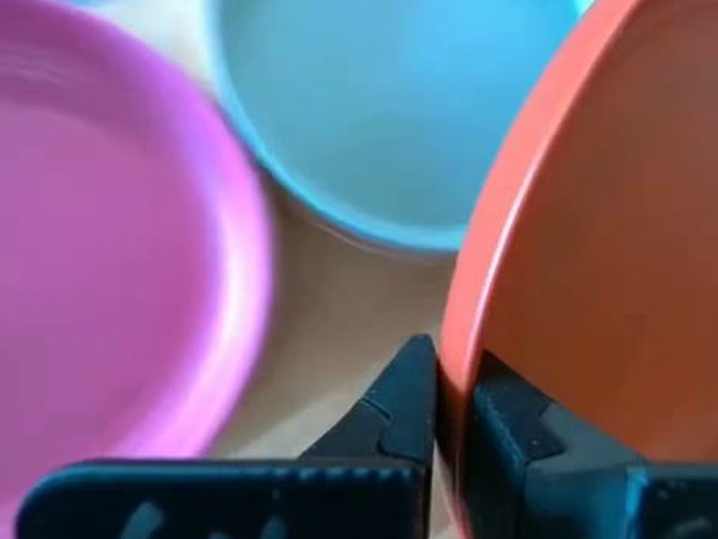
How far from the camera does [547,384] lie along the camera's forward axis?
0.398ft

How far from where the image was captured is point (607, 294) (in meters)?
0.122

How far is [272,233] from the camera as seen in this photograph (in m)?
0.224

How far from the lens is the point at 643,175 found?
0.113 metres

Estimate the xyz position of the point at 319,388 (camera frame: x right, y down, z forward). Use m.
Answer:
(-0.016, 0.051, 0.220)

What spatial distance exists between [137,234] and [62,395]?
68mm

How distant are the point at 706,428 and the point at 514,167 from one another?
140mm

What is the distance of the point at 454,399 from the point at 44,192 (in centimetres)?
19.6

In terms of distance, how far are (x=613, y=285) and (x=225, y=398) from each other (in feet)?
0.457

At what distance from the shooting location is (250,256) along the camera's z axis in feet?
0.673

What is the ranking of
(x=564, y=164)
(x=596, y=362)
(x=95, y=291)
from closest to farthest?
(x=564, y=164) → (x=596, y=362) → (x=95, y=291)

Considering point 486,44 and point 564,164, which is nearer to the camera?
point 564,164

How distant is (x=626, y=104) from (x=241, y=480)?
0.346 feet

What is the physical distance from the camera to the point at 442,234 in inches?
7.75

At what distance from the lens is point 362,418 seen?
0.227 feet

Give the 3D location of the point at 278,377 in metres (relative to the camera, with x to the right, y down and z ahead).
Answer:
(-0.033, 0.046, 0.218)

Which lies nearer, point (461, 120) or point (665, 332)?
point (665, 332)

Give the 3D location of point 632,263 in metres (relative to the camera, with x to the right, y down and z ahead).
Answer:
(0.069, -0.002, 0.123)

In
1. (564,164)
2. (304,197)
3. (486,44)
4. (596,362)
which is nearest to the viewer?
(564,164)

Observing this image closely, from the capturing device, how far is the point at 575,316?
0.390 feet

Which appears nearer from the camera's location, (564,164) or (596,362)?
(564,164)

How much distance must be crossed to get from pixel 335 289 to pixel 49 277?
11.2 cm

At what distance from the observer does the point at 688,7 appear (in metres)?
0.099
